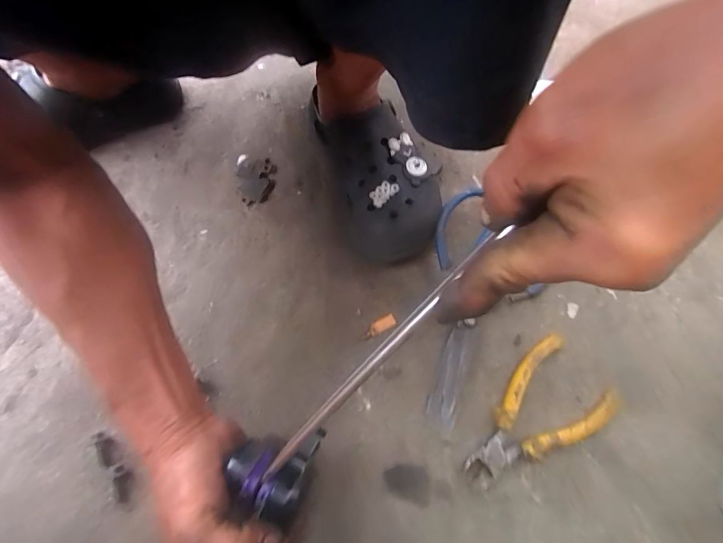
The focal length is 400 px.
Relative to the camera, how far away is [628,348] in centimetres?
37.5

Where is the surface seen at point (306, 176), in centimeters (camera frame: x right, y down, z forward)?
(-6.4, -11.0, 46.7)

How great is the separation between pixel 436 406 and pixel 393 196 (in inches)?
7.64

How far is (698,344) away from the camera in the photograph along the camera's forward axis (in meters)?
0.376

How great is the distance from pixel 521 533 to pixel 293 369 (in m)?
0.229

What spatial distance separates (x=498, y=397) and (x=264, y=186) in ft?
1.081

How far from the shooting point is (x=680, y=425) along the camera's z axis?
347 mm

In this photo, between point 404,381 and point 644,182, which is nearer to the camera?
point 644,182

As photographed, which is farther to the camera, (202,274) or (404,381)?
(202,274)

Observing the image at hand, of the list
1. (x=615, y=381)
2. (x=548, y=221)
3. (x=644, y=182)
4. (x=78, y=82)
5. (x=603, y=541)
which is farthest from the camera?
(x=78, y=82)

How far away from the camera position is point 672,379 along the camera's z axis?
0.363 meters

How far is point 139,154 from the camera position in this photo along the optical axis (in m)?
0.478

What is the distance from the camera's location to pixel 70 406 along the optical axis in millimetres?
365

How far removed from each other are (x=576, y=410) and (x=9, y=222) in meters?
0.439

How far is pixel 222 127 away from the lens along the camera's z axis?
0.504m

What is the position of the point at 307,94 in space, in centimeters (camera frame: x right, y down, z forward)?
(-7.0, -23.0, 52.4)

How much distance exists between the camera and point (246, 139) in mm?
496

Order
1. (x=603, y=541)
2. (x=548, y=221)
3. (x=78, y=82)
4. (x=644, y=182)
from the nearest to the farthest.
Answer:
1. (x=644, y=182)
2. (x=548, y=221)
3. (x=603, y=541)
4. (x=78, y=82)

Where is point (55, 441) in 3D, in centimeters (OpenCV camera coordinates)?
(-26.9, 14.9, 35.3)

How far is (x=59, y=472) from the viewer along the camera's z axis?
0.341m

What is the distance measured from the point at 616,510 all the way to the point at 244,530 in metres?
0.284

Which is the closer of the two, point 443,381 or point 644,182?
point 644,182

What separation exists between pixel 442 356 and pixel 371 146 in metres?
0.209
